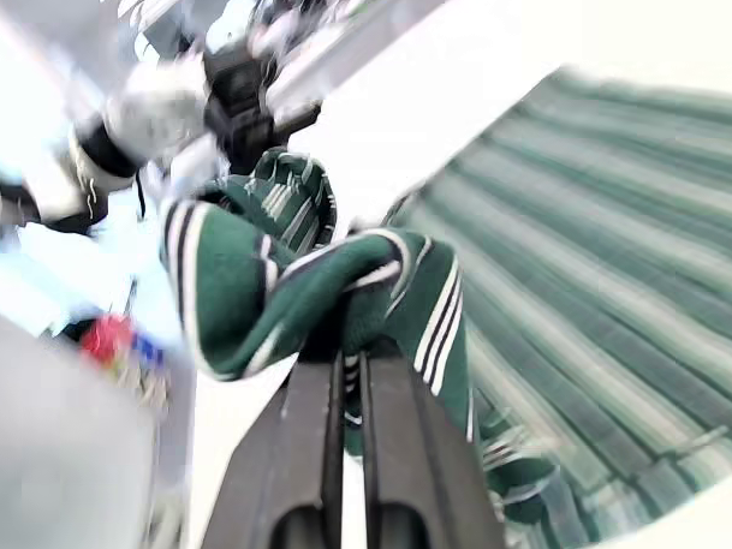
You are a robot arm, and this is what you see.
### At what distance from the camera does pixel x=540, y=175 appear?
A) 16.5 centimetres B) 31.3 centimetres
B

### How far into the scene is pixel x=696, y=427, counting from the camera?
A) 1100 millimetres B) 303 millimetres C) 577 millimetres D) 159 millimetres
D

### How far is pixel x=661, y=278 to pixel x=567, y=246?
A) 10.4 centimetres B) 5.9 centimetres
B

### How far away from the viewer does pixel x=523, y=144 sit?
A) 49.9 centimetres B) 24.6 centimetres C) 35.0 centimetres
C

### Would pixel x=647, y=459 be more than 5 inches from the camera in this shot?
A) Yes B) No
A

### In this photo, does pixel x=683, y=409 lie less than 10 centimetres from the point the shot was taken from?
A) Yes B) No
B

